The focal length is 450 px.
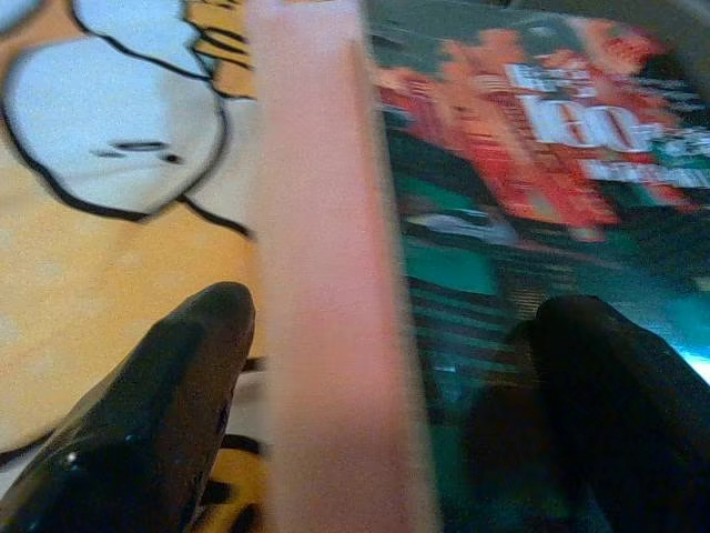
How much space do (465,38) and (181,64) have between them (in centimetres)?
19.9

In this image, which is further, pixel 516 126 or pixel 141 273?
pixel 141 273

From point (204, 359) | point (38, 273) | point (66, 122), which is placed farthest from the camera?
point (66, 122)

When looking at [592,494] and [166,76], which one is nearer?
[592,494]

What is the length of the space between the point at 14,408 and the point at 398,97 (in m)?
0.148

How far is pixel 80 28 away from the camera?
260 mm

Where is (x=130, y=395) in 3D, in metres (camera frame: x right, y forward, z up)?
(-0.031, 0.061, -0.018)

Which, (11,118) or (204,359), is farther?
(11,118)

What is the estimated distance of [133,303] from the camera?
0.170 m

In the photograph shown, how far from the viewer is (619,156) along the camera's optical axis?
13.6 cm

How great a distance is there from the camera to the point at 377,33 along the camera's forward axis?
15.0 centimetres

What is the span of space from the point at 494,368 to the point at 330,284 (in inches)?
1.63

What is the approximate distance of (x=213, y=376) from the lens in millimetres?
76

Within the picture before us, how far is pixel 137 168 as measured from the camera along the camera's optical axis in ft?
0.707

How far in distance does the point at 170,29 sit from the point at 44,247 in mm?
196

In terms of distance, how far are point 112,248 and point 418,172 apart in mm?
137

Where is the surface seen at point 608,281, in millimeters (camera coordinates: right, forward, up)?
(61, 109, -4)

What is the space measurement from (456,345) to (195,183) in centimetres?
17.5

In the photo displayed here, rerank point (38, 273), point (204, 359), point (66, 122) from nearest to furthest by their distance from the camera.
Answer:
point (204, 359) < point (38, 273) < point (66, 122)

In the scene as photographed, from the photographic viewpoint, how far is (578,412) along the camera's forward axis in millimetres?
81

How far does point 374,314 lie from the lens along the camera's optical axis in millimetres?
100

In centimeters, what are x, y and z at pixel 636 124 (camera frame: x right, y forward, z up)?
(9.2, 14.7, 4.7)

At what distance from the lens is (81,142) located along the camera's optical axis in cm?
21.0
